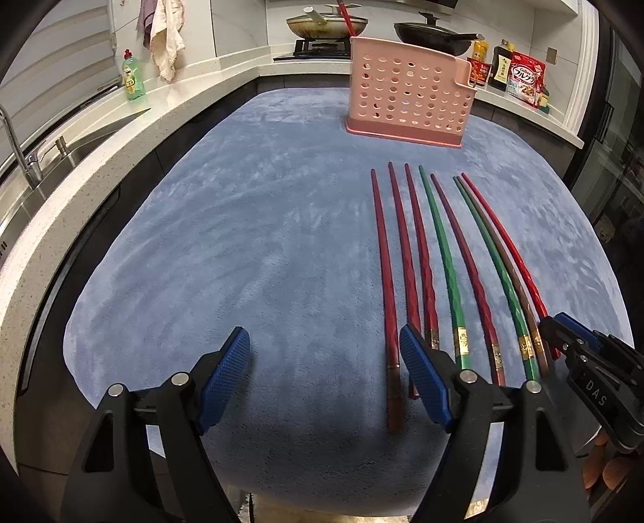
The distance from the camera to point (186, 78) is 58 centimeters.
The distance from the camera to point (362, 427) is 11 centimeters.
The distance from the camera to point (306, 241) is 19 centimeters.
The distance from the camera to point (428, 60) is 22 centimeters.
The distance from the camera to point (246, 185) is 24 centimeters.
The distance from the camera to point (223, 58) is 56 centimeters.
